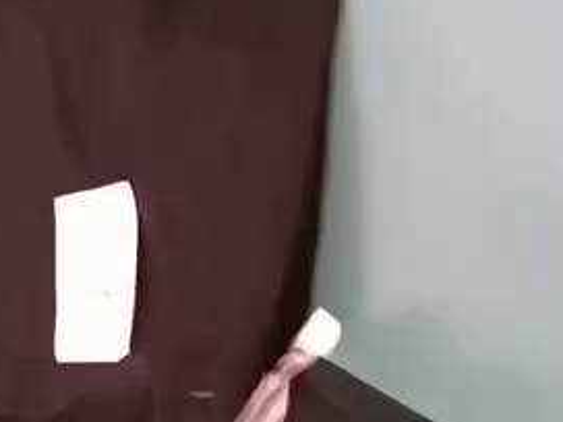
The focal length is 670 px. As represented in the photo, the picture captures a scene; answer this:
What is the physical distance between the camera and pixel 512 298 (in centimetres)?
13.1

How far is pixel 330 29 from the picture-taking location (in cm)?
14.6

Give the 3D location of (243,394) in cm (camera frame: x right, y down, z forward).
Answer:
(-0.8, 3.9, 14.0)

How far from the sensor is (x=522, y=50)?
5.38 inches

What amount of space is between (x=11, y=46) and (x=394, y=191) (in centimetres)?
10.3

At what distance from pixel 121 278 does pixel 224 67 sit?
0.052 metres

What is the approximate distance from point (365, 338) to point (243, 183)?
0.040 m

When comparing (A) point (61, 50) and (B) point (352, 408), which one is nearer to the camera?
(B) point (352, 408)

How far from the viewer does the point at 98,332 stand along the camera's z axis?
149mm

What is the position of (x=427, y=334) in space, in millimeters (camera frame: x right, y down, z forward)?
(27, 24, 133)

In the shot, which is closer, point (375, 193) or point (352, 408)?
point (352, 408)

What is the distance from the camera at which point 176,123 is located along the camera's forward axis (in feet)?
0.492

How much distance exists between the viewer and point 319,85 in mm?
144

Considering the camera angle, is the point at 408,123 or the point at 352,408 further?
the point at 408,123

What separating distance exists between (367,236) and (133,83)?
0.208 ft

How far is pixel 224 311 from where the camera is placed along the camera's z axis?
0.141 metres

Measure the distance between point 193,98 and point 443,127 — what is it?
5.2 centimetres

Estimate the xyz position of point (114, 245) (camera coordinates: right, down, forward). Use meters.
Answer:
(-0.038, 0.008, 0.150)

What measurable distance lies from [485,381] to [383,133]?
0.051 meters

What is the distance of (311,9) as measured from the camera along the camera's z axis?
0.147 m

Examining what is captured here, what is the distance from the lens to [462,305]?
0.132 meters
